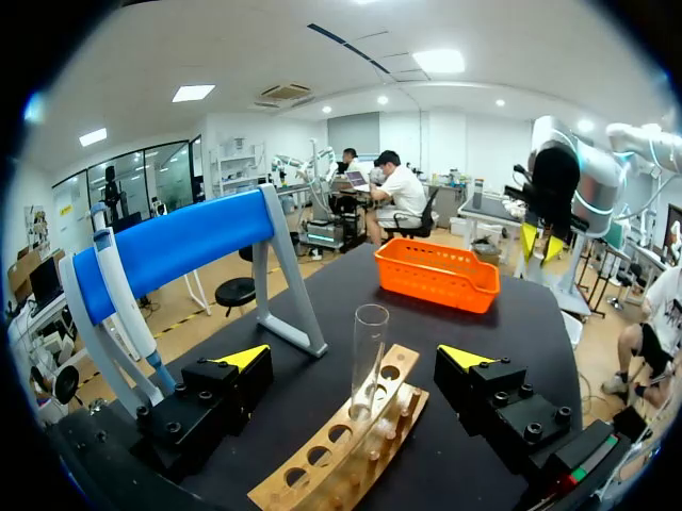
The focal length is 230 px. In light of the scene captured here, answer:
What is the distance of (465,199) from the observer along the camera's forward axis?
3.715 metres

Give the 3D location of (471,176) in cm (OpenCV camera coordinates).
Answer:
(266.0, -199.8, 423.0)

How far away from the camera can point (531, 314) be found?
40.7 centimetres

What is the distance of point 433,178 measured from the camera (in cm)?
353.8

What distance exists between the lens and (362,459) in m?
0.184

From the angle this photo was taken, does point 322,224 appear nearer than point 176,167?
Yes

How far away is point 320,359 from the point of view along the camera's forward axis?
354mm

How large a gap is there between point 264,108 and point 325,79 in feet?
6.028

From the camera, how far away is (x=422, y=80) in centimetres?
258.5

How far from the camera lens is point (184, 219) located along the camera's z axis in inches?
7.57

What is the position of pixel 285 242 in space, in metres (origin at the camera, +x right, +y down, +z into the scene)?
(-0.091, -0.033, 0.300)

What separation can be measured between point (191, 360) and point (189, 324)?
1.620 m

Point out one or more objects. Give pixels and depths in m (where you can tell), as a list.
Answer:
- tube (370,351): 0.134 m
- blue-topped stand (180,245): 0.189 m
- pipette (123,298)

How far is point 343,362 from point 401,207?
2.087 m

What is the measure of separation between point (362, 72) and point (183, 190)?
4.739 metres

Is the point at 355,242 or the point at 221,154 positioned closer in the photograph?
the point at 355,242

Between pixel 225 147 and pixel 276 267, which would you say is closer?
pixel 276 267

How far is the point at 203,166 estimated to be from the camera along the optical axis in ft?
11.666
